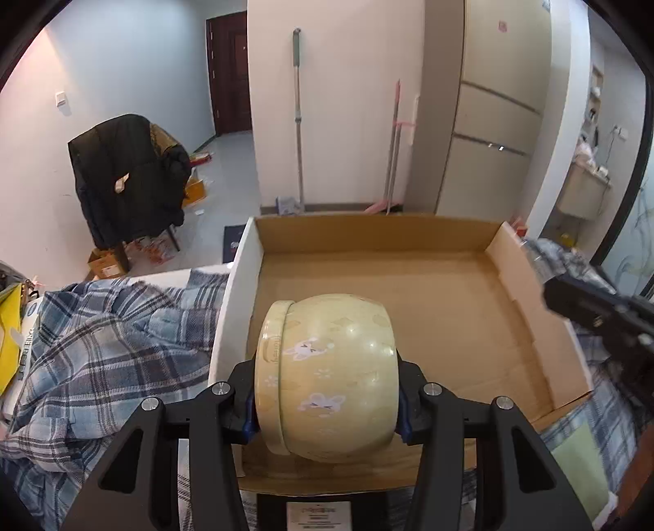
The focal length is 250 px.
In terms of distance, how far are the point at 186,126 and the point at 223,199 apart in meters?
1.71

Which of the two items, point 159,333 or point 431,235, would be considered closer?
point 159,333

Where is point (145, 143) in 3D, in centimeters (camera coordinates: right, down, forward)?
(-82.4, -60.0, 80.1)

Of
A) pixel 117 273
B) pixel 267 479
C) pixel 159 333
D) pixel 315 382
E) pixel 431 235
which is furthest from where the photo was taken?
pixel 117 273

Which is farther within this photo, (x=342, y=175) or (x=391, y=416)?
(x=342, y=175)

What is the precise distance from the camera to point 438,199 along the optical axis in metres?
1.10

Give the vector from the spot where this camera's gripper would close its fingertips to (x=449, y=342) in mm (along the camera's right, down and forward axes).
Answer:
(89, 14, 33)

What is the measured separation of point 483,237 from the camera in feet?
0.69

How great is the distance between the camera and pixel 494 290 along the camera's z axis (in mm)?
195

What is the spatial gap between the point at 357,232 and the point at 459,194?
1.10 m

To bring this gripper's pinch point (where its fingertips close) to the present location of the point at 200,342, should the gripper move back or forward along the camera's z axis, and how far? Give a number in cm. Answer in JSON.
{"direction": "forward", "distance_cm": 3.1}

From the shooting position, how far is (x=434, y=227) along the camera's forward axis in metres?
0.20

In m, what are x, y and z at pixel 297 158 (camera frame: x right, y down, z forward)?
(-0.167, -0.671, 1.316)

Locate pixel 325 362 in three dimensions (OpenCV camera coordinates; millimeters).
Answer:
(-1, 27, 74)

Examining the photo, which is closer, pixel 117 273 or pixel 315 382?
pixel 315 382

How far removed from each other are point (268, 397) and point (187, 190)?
2.07m

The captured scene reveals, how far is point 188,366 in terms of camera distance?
5.69 inches

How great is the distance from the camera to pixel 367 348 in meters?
0.08

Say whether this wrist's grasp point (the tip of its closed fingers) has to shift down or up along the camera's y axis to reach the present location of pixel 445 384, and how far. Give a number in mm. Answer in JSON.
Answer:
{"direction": "down", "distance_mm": 37}

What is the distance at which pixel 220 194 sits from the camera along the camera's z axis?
1.86 m

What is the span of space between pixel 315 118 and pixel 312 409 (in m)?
1.44

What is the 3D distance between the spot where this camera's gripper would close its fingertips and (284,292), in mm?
72

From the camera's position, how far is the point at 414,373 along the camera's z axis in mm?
90

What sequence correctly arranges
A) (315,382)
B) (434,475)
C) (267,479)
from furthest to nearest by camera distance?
(267,479) > (315,382) > (434,475)

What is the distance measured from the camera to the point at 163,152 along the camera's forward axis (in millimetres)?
881

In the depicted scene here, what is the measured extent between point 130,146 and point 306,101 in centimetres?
92.4

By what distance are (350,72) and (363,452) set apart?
1468 millimetres
